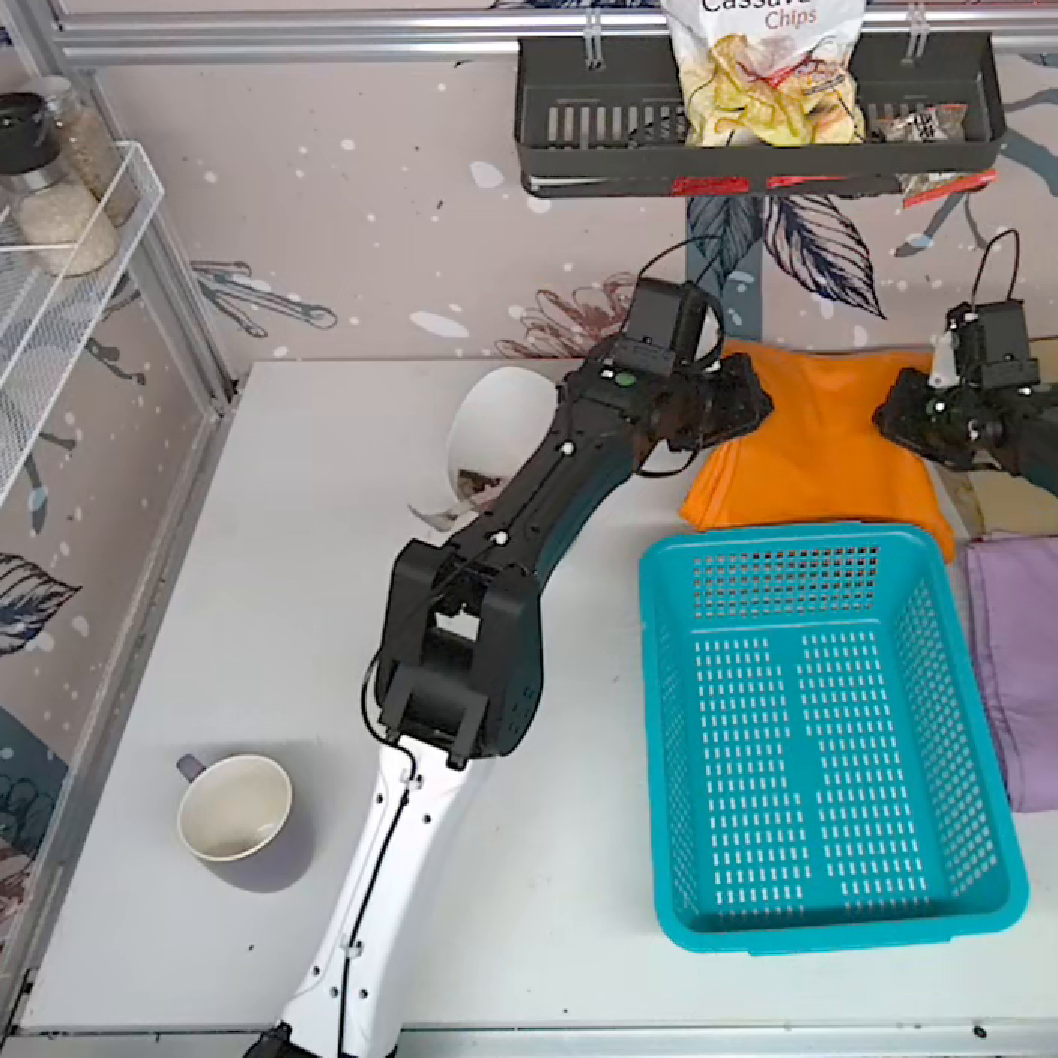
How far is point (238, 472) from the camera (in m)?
1.198
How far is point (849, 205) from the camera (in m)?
1.141
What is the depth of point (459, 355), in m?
1.268
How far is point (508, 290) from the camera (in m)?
1.204
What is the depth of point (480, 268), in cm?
118.9
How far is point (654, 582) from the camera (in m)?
0.945
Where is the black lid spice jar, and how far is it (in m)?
(65, 233), 0.844 m
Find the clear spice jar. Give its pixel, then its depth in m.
(93, 151), 0.871 m
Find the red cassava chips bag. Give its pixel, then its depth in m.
(765, 32), 0.852 m
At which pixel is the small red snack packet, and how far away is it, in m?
(971, 181), 0.910 m
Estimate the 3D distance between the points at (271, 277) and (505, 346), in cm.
26.2
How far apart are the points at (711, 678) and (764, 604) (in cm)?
8.3
